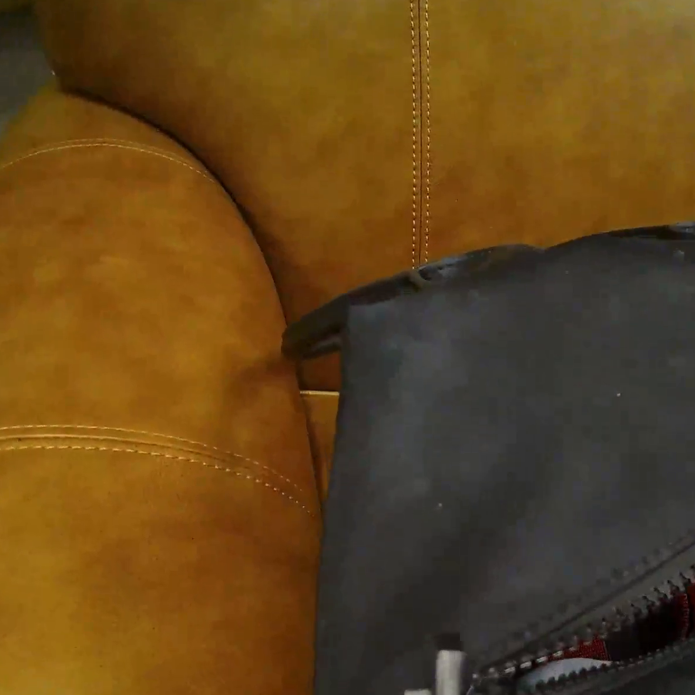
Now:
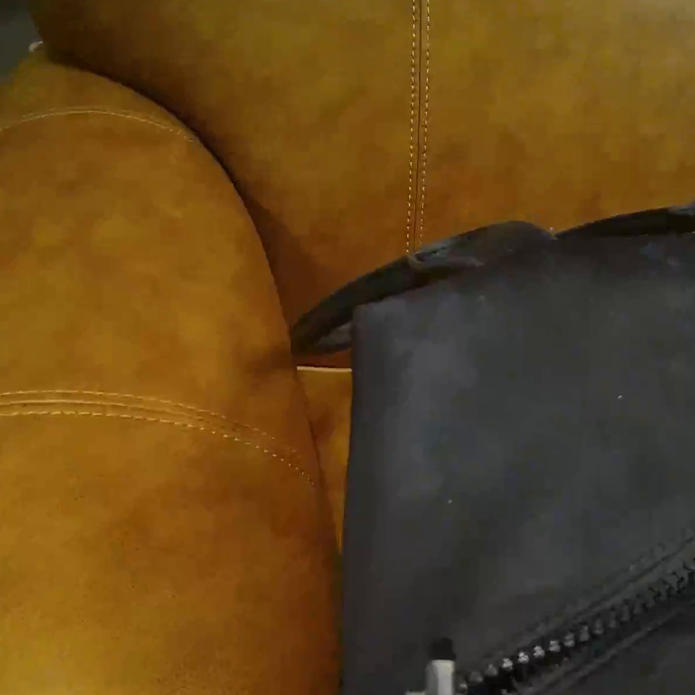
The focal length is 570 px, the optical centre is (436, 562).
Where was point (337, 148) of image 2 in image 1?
[340, 177]
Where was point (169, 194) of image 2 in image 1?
[172, 228]
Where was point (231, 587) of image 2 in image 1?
[211, 620]
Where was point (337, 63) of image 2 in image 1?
[338, 92]
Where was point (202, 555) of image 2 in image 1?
[184, 588]
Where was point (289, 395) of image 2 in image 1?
[288, 425]
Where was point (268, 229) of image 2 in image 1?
[275, 258]
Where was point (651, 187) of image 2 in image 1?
[660, 207]
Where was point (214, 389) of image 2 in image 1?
[206, 422]
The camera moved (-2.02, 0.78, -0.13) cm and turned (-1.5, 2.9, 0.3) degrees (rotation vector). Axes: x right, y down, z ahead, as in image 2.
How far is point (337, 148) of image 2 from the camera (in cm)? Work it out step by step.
Same point in image 1: (340, 177)
Lens distortion: too large to triangulate
Estimated depth ≈ 38.5 cm
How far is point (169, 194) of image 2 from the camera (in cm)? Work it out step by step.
Same point in image 1: (172, 228)
Lens distortion: too large to triangulate
Estimated depth ≈ 32.1 cm
